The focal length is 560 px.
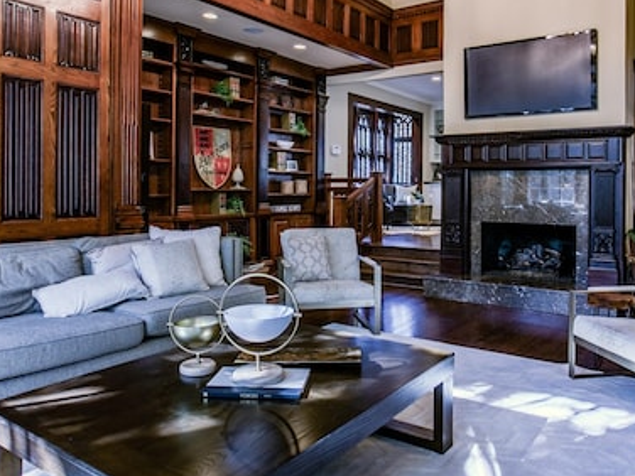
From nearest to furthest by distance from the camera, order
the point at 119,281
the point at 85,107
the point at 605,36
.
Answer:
the point at 119,281 < the point at 85,107 < the point at 605,36

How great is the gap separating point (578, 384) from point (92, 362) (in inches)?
108

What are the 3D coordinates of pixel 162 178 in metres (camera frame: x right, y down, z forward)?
(-1.81, -0.72, 6.69)

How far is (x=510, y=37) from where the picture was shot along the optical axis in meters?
5.75

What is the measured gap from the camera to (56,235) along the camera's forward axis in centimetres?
415

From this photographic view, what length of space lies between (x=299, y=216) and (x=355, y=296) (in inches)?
161

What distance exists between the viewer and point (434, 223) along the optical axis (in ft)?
38.0

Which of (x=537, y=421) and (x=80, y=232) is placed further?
(x=80, y=232)

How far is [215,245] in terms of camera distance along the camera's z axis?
4156 mm

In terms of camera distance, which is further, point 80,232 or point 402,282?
point 402,282

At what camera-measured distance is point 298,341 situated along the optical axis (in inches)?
107

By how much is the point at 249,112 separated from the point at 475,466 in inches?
237

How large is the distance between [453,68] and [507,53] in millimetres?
661

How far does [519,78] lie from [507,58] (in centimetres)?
26

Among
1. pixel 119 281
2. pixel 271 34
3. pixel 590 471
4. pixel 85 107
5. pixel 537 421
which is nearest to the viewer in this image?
pixel 590 471

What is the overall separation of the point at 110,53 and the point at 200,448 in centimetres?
361

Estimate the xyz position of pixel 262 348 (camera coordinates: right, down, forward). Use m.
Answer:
(-0.24, 0.49, 2.58)

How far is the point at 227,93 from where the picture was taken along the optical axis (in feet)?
23.2

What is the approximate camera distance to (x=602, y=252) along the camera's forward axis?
533 centimetres

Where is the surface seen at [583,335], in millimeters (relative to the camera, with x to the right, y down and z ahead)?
(1544, 559, 3167)

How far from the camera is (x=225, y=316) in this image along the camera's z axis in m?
2.10

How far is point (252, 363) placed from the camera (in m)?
2.29
